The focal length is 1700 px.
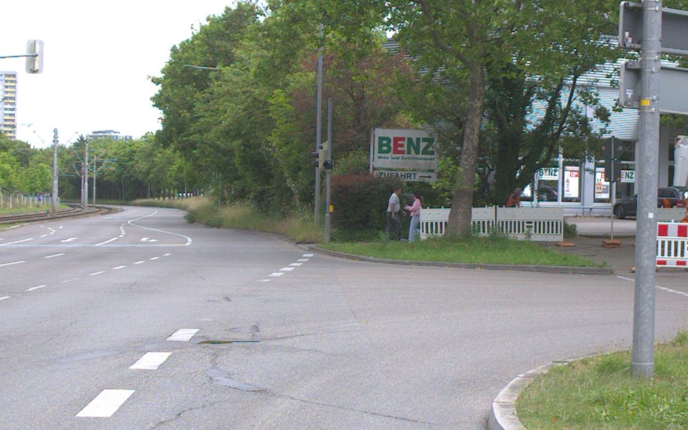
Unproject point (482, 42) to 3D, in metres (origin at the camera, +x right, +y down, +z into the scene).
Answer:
(4.06, -5.04, 50.17)

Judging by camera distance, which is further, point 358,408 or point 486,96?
point 486,96

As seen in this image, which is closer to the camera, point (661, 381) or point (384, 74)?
point (661, 381)

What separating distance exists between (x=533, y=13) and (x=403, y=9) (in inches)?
269

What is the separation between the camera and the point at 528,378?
14445mm

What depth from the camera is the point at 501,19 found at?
43128 millimetres

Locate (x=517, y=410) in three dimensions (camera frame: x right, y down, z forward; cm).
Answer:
(114, 128, 1124)

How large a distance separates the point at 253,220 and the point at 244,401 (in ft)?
211

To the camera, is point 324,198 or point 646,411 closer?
point 646,411

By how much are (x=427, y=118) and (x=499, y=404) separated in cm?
4010

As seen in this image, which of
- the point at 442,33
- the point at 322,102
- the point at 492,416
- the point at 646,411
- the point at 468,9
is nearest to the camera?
the point at 646,411

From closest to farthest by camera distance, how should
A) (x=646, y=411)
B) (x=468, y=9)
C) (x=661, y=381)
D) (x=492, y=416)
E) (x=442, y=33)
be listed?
(x=646, y=411) → (x=492, y=416) → (x=661, y=381) → (x=468, y=9) → (x=442, y=33)

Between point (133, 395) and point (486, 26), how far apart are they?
3480 centimetres

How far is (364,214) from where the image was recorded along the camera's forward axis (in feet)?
172

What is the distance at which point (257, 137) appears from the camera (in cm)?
7118

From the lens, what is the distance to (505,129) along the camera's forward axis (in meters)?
52.7

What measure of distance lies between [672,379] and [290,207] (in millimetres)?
60205

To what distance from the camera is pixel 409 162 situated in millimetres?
54250

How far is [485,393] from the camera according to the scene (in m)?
13.3

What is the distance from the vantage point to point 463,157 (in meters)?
51.8

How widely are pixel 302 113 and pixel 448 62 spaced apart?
14.6m

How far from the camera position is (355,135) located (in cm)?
5714

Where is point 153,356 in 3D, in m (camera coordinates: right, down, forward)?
(-1.77, 1.30, 15.75)
